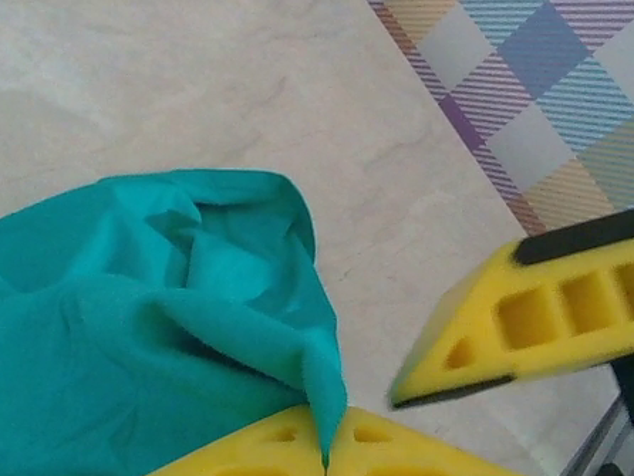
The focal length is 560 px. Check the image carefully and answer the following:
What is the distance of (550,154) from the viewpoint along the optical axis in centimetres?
71.8

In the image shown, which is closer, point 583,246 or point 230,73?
point 583,246

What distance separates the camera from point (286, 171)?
50.0 cm

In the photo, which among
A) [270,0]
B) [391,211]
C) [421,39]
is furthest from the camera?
[421,39]

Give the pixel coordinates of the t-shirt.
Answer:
[90, 354]

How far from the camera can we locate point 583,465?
1.710ft

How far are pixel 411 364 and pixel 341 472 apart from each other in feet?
0.153

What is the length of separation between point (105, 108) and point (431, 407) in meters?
0.349

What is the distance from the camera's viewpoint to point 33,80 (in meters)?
0.403

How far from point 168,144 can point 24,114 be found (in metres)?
0.103

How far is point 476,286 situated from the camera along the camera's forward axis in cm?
11.0

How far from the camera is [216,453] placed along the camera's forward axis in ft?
0.245

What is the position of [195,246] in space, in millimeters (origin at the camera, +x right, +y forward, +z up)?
(-79, 363, -5)

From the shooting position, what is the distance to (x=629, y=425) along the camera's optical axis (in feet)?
1.940

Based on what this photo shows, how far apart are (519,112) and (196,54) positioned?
0.437 meters

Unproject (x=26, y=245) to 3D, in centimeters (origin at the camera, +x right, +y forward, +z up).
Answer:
(-16.2, 31.1, -0.4)

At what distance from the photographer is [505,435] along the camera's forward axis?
0.486m

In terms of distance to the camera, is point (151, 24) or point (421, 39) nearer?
point (151, 24)
